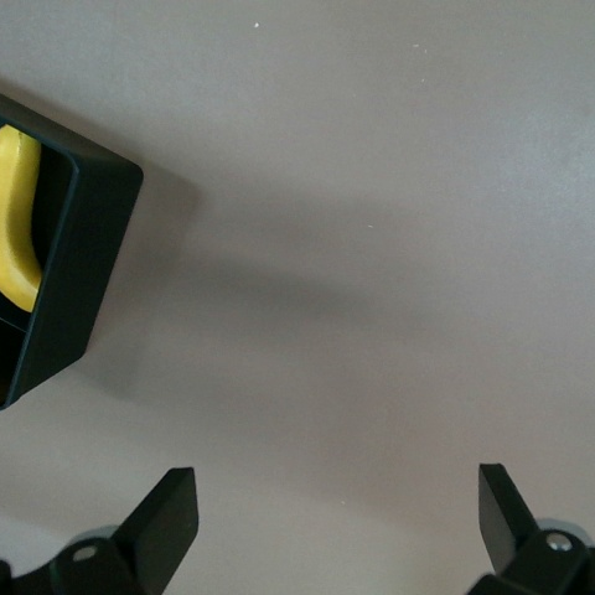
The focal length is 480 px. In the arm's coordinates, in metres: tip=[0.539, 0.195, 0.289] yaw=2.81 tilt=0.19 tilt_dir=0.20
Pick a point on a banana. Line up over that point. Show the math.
Banana: pixel (10, 172)
Going straight down, the gripper lands at: (406, 298)
Error right in the image ≈ -0.345 m
Error up in the image ≈ 0.118 m
Image right, in the arm's axes = (cos(yaw), sin(yaw)) = (cos(2.81), sin(2.81)) = (-0.946, 0.326)
Image up, in the arm's axes = (-sin(yaw), cos(yaw)) = (-0.326, -0.946)
Move = error right × image right + error up × image up = -0.345 × (-0.946, 0.326) + 0.118 × (-0.326, -0.946) = (0.288, -0.224) m
Goal = tip + move = (0.539, 0.195) + (0.288, -0.224) = (0.827, -0.029) m
Length of the move = √(0.288² + (-0.224)²) = 0.365 m
Lined up already (within 0.02 m)? 0.365 ≥ 0.02, so no
